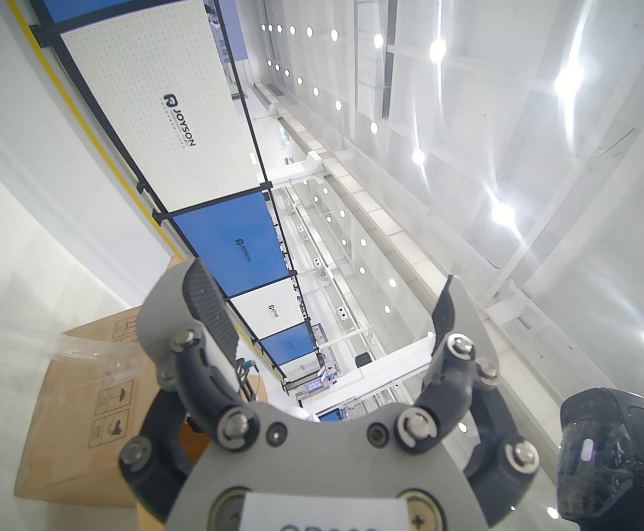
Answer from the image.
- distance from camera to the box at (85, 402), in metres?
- About 0.279 metres.
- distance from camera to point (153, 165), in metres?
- About 2.018 metres.
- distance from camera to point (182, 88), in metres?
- About 1.750 metres.
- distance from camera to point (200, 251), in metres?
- About 2.760 metres.
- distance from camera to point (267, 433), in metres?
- About 0.060 metres.
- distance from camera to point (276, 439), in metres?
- About 0.060 metres.
